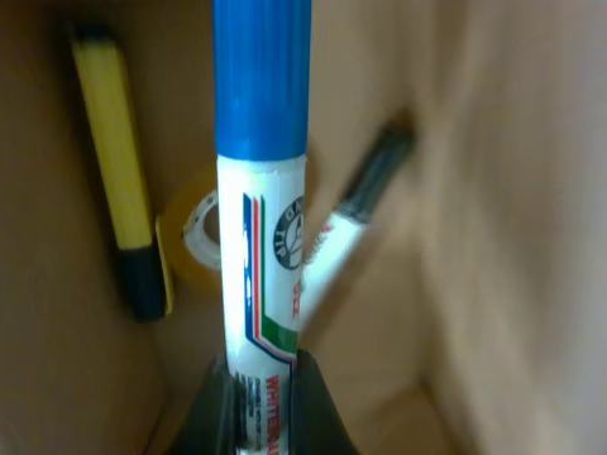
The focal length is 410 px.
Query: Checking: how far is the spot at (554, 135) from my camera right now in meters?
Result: Around 0.170 meters.
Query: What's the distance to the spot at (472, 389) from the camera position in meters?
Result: That's 0.209 meters.
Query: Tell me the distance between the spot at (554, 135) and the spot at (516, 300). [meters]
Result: They're about 0.073 meters apart.
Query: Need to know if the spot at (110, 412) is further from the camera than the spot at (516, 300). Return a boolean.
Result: False
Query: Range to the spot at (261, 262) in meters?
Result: Around 0.072 meters.
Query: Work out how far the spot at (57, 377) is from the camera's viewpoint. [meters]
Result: Estimated at 0.127 meters.
